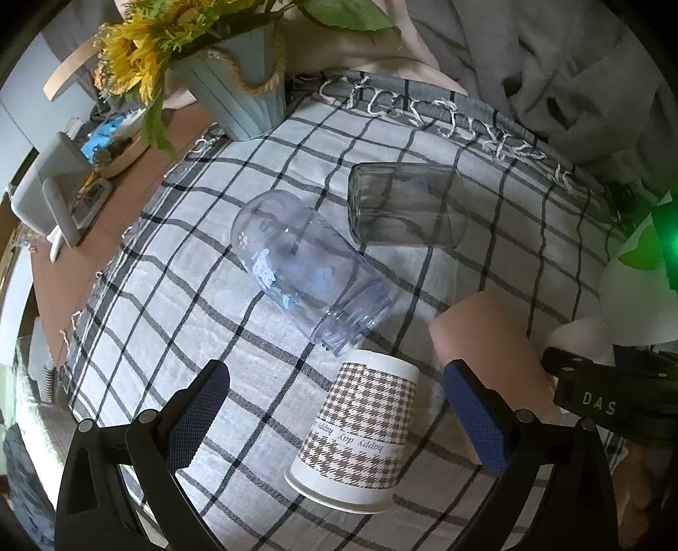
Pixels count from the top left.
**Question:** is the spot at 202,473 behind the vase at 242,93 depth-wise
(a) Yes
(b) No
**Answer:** b

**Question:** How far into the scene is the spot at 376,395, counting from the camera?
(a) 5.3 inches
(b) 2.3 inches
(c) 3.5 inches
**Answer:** a

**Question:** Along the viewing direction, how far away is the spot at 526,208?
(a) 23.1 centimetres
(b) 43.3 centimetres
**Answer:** a

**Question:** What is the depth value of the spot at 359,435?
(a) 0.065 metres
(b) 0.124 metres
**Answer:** b

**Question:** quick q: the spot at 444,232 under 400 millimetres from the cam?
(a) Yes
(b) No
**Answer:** a

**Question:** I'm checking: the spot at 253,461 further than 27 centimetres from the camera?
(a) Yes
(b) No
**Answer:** b

